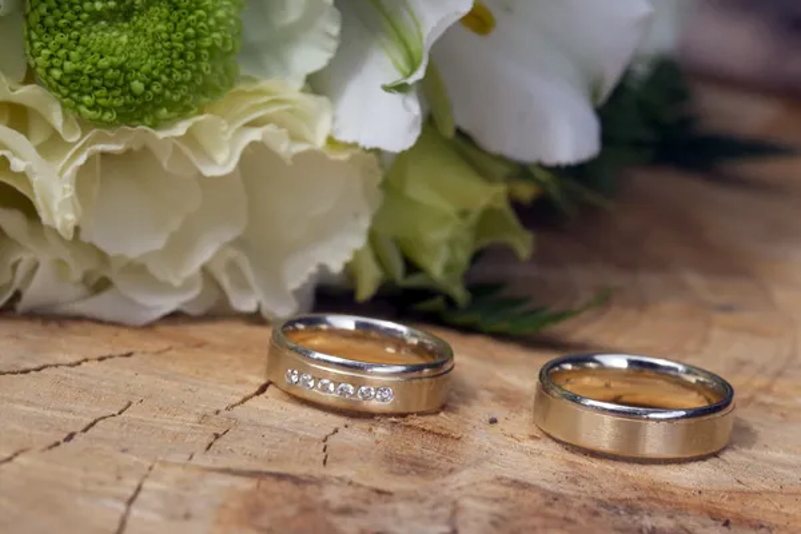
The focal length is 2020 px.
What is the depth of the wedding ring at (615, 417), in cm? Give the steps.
Edges: (533, 396), (733, 421)
Real size ≈ 2.1 cm
Size in pixels = √((733 − 533)² + (421 − 396)²) = 202 px
Distance = focal length × real size ÷ size in pixels = 2020 × 2.1 ÷ 202 = 21.0 cm
